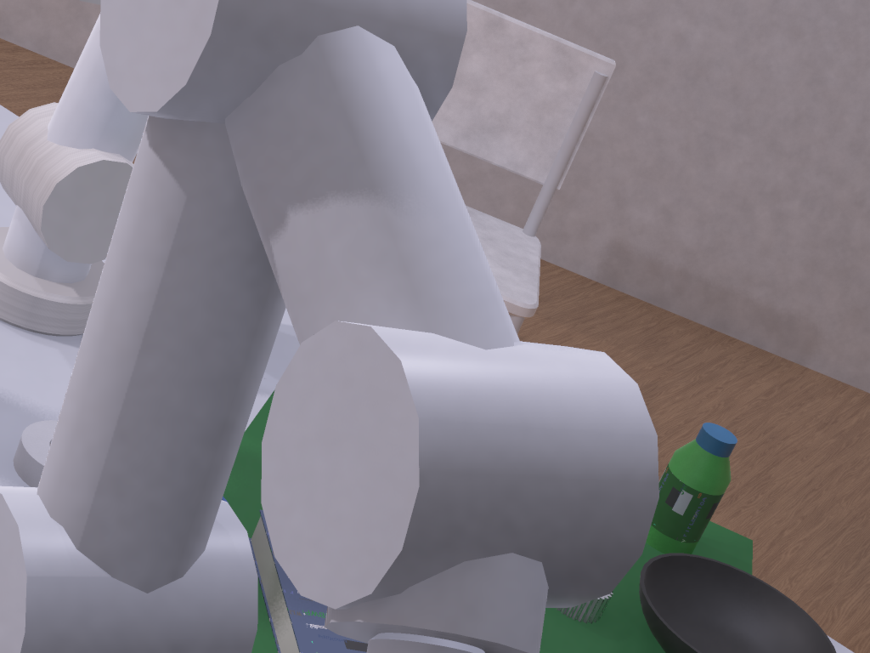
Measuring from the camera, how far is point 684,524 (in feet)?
4.544

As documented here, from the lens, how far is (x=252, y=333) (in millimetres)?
771

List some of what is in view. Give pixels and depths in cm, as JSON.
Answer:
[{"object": "bottle", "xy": [692, 490], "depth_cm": 137.4}]

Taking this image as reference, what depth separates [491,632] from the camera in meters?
0.647

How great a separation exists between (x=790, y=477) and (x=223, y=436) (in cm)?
355.0

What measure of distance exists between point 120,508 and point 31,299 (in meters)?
0.549

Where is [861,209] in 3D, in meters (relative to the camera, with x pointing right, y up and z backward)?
(1.164, 0.319, -4.775)

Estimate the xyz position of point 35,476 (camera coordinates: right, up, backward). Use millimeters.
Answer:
(-257, -97, -1125)

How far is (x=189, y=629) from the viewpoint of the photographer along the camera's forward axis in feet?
2.666

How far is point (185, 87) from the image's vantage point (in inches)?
27.27

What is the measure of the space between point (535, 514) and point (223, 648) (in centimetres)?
23.3

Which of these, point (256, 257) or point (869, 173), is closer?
point (256, 257)

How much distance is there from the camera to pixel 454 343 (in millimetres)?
672

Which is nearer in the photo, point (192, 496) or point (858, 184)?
point (192, 496)

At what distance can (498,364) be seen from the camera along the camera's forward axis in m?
0.670

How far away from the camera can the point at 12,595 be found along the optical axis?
30.64 inches

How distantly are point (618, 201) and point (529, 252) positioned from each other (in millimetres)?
1416

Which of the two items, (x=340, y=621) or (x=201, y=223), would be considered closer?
(x=340, y=621)
